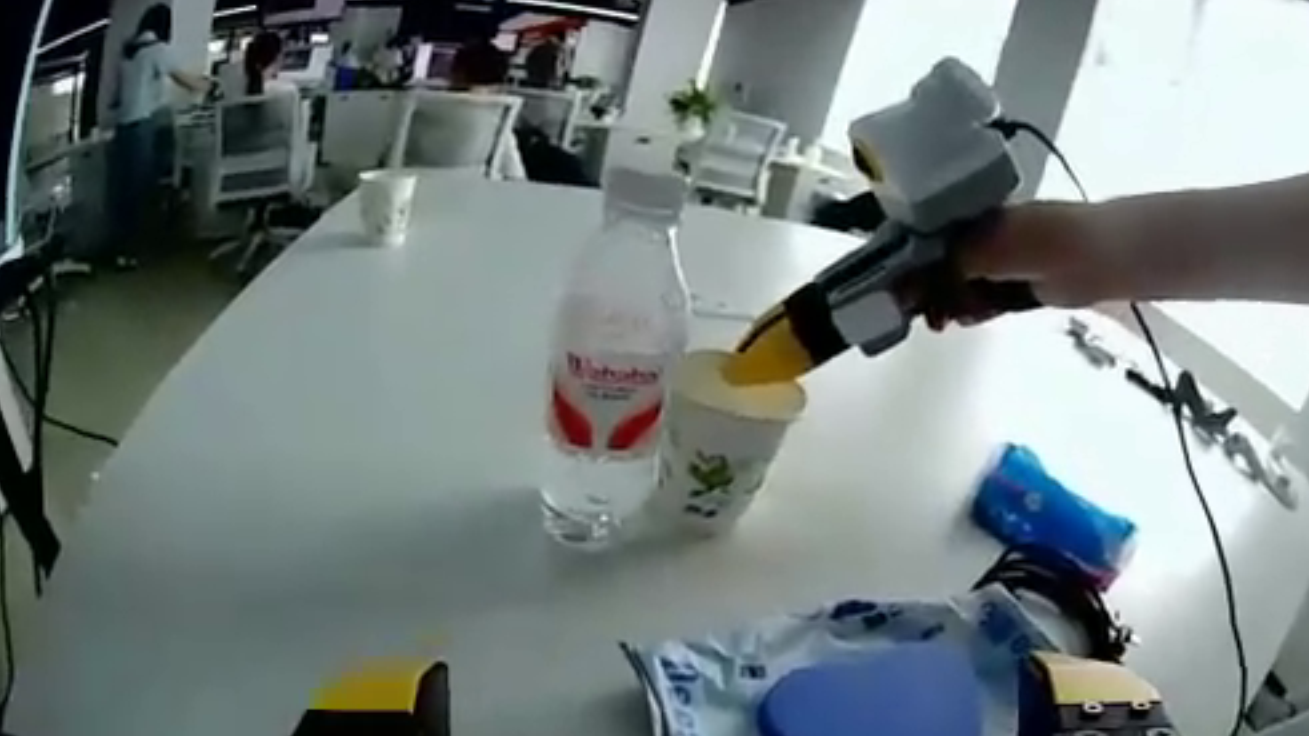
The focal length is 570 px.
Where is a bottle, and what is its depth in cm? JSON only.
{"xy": [622, 318], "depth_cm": 20.8}
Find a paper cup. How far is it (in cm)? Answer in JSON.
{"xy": [723, 430], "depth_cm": 25.9}
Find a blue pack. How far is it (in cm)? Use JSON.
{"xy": [1025, 505], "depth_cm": 37.5}
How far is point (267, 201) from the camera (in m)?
1.826
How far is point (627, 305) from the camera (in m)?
0.207
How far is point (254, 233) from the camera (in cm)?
196.9
